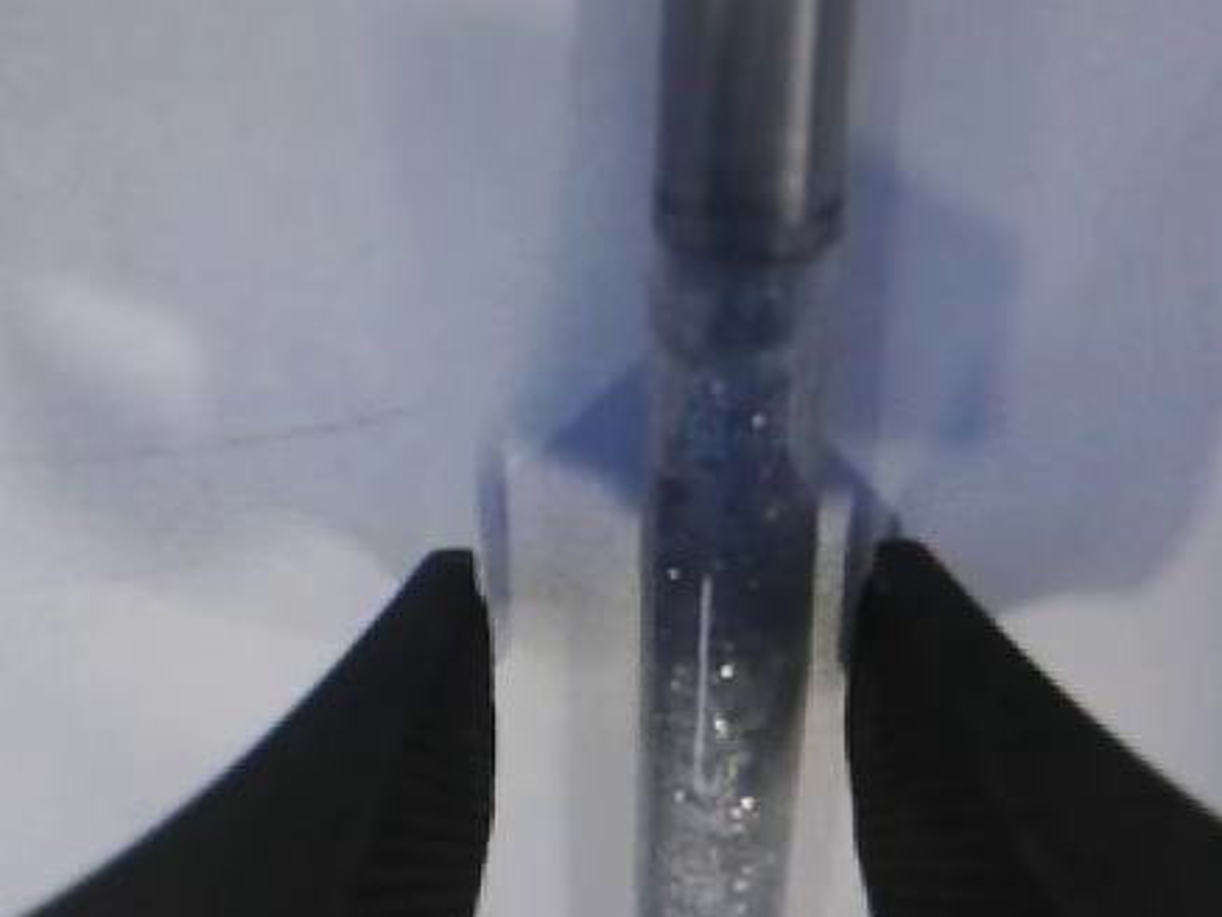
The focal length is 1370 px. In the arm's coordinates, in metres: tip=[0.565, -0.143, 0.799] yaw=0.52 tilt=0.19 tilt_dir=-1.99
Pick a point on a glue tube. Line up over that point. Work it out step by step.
Glue tube: at (745, 518)
Spot straight below the gripper: (664, 586)
Error right in the picture: about 0.007 m
Error up in the picture: about 0.013 m
Picture right, in the arm's axes = (cos(yaw), sin(yaw)) = (cos(0.52), sin(0.52)) = (0.868, 0.497)
Picture up, in the arm's axes = (-sin(yaw), cos(yaw)) = (-0.497, 0.868)
Move = error right * picture right + error up * picture up = 0.007 * (0.868, 0.497) + 0.013 * (-0.497, 0.868) = (0.000, 0.015) m
Goal = tip + move = (0.565, -0.143) + (0.000, 0.015) = (0.565, -0.128) m
Distance to move = sqrt(0.000^2 + 0.015^2) = 0.015 m
Already lined up (within 0.02 m)? 0.015 < 0.02, so yes
